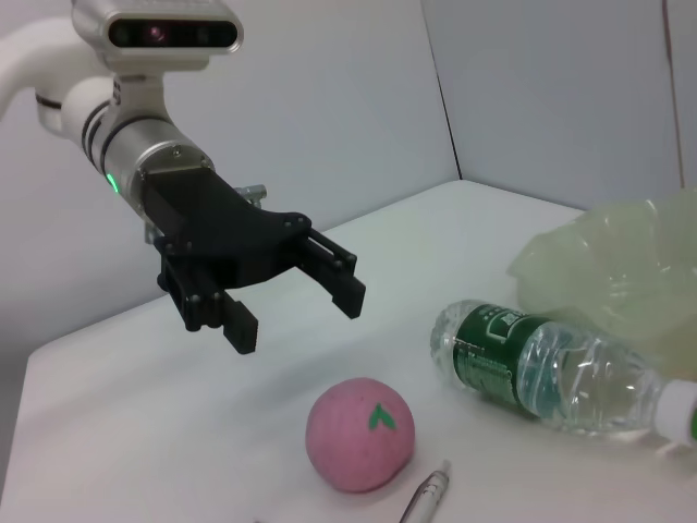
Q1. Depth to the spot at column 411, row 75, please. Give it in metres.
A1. 0.885 m.

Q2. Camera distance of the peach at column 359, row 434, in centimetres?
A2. 39.1 cm.

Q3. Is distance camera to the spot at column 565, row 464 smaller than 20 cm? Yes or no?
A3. No.

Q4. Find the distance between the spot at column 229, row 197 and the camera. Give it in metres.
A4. 0.397 m.

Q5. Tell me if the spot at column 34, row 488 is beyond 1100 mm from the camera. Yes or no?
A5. No.

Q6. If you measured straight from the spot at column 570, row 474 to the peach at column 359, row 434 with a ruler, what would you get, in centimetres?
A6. 12.1 cm.

